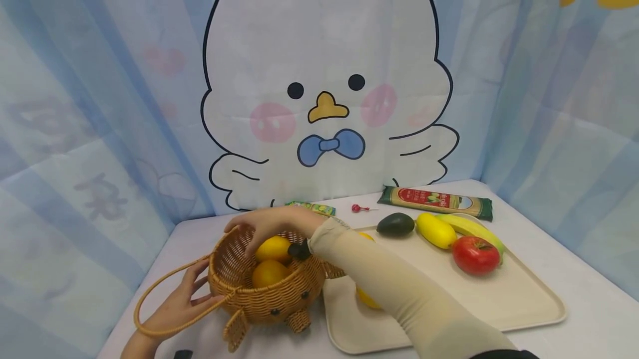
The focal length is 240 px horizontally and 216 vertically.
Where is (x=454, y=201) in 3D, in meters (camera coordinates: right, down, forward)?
(0.388, 0.062, 0.686)

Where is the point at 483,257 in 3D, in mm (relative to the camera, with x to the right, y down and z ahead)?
(326, 165, 475)

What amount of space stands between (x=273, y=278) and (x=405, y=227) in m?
0.347

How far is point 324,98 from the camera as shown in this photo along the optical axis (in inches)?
24.93

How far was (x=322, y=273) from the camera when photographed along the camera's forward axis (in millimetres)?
466

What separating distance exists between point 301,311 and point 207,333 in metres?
0.205

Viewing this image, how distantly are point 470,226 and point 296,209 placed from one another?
446mm

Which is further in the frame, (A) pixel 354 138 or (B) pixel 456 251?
(A) pixel 354 138

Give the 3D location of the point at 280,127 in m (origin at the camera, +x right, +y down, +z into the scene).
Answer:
(-0.095, -0.154, 0.621)

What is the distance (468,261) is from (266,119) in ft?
1.858

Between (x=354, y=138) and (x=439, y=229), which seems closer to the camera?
(x=439, y=229)

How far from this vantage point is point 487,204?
2.199 feet

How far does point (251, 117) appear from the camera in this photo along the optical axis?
1.997ft

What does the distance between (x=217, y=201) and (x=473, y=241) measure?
0.691 meters

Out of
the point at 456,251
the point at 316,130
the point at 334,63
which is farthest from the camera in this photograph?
the point at 316,130

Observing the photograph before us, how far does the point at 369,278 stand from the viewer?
12.38 inches

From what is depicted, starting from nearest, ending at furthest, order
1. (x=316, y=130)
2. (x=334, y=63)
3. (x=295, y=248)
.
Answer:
1. (x=295, y=248)
2. (x=334, y=63)
3. (x=316, y=130)

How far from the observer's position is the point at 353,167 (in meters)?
0.747

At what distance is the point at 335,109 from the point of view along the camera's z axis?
64.4 centimetres

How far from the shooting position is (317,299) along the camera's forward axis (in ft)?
1.696

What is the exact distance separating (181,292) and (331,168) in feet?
1.645

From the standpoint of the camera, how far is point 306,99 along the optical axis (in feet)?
1.970

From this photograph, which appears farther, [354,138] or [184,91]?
[354,138]
